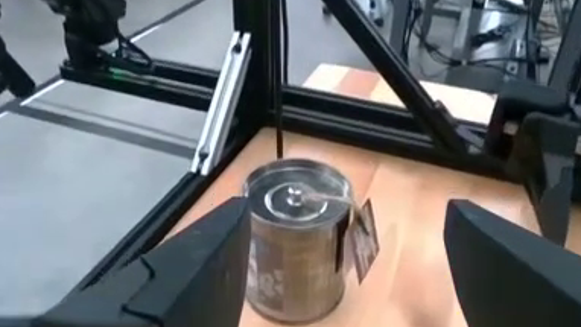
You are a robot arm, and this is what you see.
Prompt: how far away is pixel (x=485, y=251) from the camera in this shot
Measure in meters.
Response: Around 0.087m

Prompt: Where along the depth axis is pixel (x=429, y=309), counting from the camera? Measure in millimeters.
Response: Around 362mm

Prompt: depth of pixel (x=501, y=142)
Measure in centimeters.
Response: Around 31.4cm

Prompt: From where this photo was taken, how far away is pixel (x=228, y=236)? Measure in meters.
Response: Around 0.086m

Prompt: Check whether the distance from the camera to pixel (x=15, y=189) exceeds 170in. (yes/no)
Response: No

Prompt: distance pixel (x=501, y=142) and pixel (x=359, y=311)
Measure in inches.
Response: Around 6.1in

